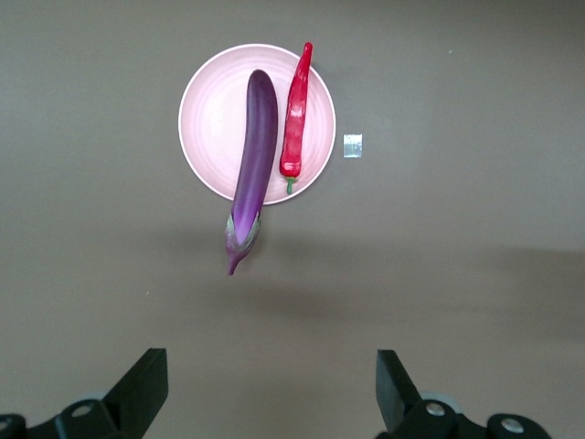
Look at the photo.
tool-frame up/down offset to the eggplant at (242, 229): 33 mm up.
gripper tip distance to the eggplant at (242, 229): 264 mm.
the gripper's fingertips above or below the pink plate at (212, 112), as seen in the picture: Below.
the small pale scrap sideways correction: 86 mm right.
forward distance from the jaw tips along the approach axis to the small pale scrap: 323 mm.
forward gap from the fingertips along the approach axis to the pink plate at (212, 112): 315 mm.
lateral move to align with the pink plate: 99 mm left.
